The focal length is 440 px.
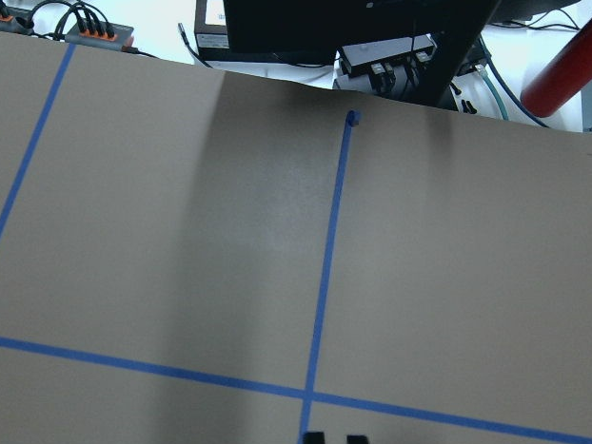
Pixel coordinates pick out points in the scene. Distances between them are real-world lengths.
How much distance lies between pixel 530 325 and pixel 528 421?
109 mm

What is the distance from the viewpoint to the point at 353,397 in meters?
0.50

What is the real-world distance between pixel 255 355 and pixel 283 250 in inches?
5.02

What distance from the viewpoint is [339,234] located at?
55.5 cm

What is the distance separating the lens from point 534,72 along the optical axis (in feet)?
2.54

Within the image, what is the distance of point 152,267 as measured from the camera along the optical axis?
1.743ft

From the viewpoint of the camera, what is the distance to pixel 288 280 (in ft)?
1.75

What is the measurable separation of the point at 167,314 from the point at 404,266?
293 millimetres

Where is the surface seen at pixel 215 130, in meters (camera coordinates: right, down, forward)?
(-0.107, -0.122, 0.588)

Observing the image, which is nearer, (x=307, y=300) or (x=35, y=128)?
(x=307, y=300)

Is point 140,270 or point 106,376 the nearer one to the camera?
point 106,376

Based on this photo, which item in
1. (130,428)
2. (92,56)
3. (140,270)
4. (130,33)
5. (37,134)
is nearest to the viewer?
(130,428)

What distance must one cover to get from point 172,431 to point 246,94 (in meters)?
0.43

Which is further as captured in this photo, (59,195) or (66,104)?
(66,104)

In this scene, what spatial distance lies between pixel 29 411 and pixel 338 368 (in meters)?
0.34

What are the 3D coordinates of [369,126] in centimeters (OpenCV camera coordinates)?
(10.1, -13.0, 60.1)

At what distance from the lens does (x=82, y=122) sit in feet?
1.91

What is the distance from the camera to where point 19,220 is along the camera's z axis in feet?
1.77

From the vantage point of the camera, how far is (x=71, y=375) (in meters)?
0.49

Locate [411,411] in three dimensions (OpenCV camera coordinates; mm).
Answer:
(131, 215, 499)

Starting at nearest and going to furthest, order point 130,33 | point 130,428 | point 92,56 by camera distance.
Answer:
point 130,428
point 92,56
point 130,33

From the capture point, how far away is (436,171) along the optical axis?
0.59 meters

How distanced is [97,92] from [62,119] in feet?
0.19
